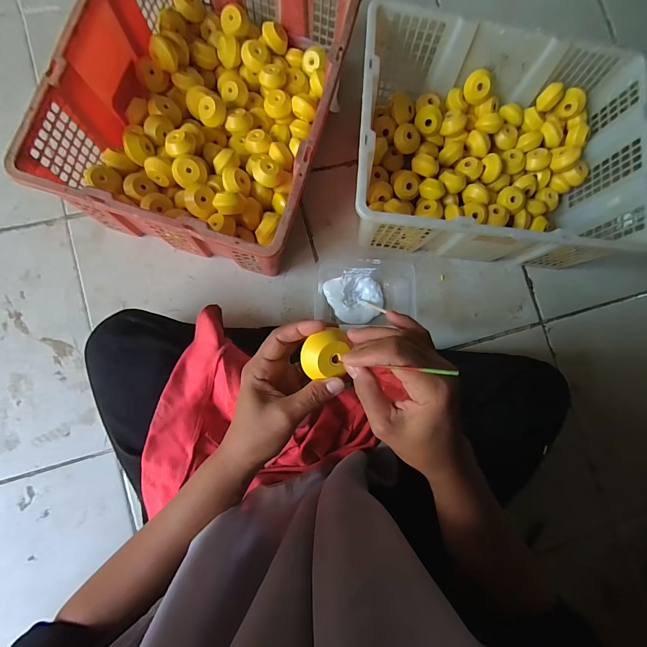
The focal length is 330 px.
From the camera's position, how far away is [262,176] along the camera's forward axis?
546 mm

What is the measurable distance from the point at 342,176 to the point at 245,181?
197mm

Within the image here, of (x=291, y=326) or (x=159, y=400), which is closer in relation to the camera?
(x=291, y=326)

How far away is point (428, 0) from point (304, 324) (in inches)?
34.28

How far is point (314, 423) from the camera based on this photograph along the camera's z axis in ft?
1.456

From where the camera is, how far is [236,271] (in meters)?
0.609

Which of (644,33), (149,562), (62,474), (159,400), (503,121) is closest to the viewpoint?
(149,562)

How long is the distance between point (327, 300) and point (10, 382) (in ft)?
1.722

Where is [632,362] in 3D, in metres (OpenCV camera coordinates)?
(0.644, 0.083, 0.646)

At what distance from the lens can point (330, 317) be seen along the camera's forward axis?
60.5cm

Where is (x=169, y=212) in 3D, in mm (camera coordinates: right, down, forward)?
(-245, -175, 566)

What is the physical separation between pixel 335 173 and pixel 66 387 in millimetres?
594

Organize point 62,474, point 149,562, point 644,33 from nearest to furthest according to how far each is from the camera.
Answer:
1. point 149,562
2. point 62,474
3. point 644,33

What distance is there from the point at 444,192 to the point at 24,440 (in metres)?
0.796

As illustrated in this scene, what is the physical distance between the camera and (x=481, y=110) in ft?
2.055

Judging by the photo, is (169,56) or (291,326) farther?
(169,56)

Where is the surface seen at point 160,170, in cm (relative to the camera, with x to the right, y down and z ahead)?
(-25.4, -23.8, 56.3)

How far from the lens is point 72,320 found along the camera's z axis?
580 mm

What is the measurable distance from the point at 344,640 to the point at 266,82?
2.429 feet

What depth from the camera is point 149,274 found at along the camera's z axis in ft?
1.986

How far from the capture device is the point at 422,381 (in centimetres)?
21.8

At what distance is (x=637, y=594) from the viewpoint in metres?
0.515

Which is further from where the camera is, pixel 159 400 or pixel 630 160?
pixel 630 160
